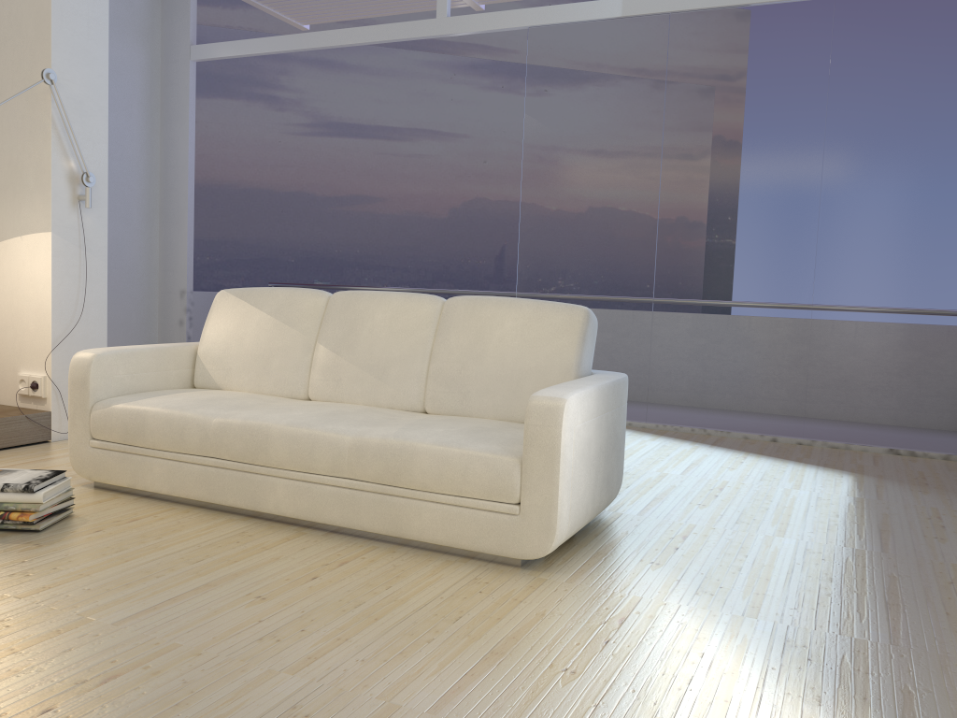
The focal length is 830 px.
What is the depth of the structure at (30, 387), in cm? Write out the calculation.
Endpoints: (18, 385), (46, 385)
Physical span: about 14.8 cm
Span in the image = 46 - 18 = 28 px
Distance from the camera = focal length * physical span / span in the image = 830 * 14.8 / 28 = 438.7 cm
